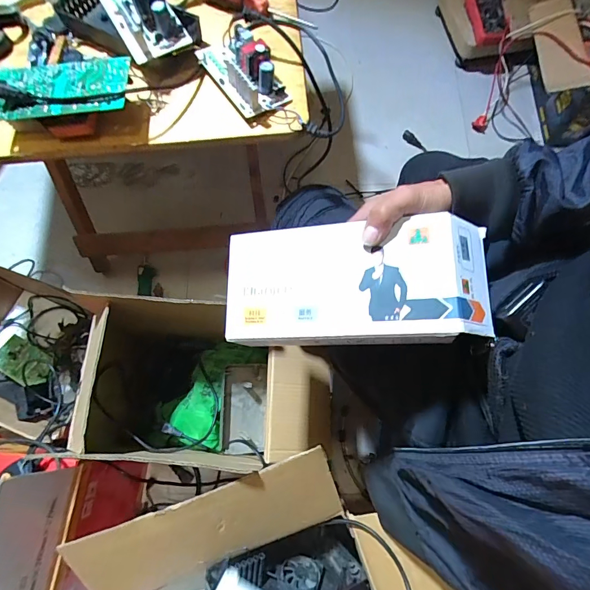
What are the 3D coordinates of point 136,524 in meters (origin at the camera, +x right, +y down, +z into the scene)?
(-0.208, 0.300, 0.487)

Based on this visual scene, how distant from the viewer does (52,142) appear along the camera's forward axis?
43.6 cm

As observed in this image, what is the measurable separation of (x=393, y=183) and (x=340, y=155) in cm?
16.9

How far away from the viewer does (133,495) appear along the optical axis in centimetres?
82.6

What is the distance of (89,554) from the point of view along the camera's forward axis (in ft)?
1.60

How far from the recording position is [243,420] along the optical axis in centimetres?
72.2

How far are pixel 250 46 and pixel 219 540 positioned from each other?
0.65 metres

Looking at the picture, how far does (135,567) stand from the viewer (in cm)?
51.6

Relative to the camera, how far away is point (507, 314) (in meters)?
0.36

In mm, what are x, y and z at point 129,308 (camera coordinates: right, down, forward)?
(-259, 21, 582)

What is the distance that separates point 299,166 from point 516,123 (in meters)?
0.67

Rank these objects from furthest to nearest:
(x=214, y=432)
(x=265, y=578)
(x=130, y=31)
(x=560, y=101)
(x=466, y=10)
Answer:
(x=466, y=10) > (x=560, y=101) > (x=214, y=432) > (x=265, y=578) > (x=130, y=31)

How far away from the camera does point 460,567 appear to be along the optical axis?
1.311ft

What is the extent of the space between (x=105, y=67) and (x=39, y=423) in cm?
67.0

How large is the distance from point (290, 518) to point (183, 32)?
0.66 metres

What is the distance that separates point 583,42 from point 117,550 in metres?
1.41

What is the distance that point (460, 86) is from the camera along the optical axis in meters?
1.18

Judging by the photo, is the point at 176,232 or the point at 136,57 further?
the point at 176,232

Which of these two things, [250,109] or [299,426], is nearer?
[250,109]

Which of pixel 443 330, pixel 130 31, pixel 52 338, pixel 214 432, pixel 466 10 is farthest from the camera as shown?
pixel 466 10

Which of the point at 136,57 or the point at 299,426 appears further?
the point at 299,426

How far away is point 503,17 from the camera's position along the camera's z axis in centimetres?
103.9

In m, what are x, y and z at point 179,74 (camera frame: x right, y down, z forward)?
(-0.144, -0.274, 0.462)
